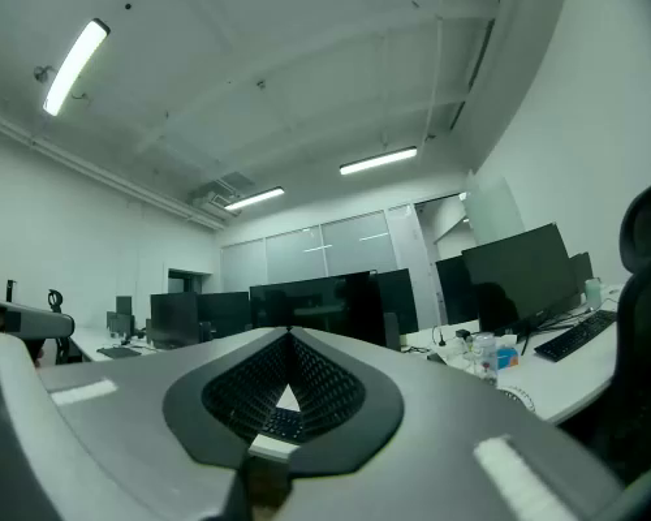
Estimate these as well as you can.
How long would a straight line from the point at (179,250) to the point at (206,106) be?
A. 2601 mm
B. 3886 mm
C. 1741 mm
A
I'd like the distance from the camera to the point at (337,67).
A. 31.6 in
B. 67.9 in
B
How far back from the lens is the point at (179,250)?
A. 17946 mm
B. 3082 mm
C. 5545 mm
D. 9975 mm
B
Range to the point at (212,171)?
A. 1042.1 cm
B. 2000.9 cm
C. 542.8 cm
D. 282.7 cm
D
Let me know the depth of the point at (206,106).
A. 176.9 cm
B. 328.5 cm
A
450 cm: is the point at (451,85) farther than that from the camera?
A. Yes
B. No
B
